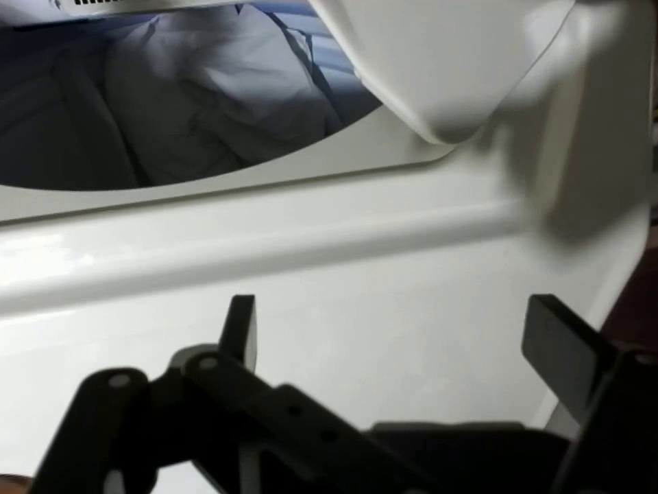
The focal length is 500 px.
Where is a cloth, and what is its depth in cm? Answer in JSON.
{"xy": [220, 105], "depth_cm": 78.3}
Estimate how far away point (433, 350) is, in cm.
40.1
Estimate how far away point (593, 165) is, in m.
0.335
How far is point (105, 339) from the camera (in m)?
0.341
